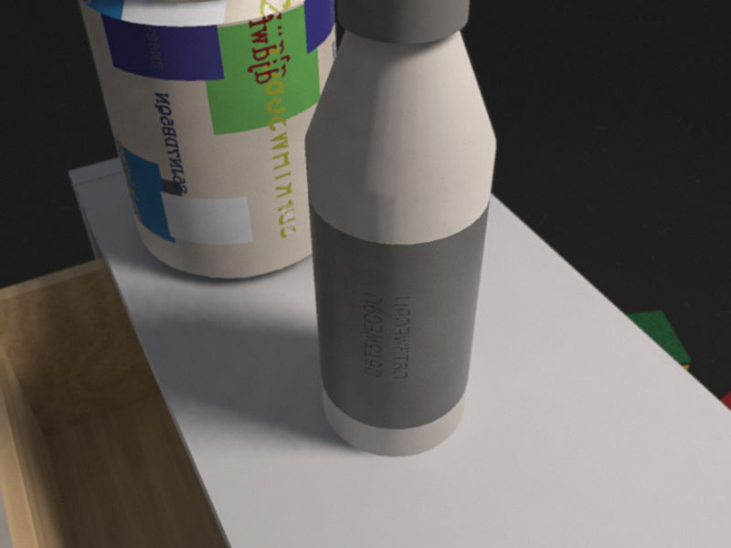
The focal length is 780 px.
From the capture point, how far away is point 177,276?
0.32 meters

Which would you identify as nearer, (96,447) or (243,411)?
(243,411)

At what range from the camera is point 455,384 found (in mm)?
242

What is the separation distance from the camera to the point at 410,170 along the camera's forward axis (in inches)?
7.16

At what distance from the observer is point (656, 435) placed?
0.854ft

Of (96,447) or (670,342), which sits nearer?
(96,447)

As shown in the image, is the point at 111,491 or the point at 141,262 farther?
the point at 111,491

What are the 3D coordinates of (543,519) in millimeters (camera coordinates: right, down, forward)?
(54, 75, 238)

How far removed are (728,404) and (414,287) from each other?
524 millimetres

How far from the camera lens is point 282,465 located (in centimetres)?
25.3

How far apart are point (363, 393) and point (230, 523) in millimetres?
57

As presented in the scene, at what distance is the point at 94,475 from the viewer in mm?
416

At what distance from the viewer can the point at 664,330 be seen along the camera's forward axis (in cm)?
65.8

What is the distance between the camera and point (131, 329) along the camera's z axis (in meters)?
0.42

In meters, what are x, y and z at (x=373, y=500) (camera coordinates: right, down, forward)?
(0.002, 0.071, 0.243)

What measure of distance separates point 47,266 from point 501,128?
1.817 feet

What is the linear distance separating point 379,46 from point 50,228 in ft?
2.44
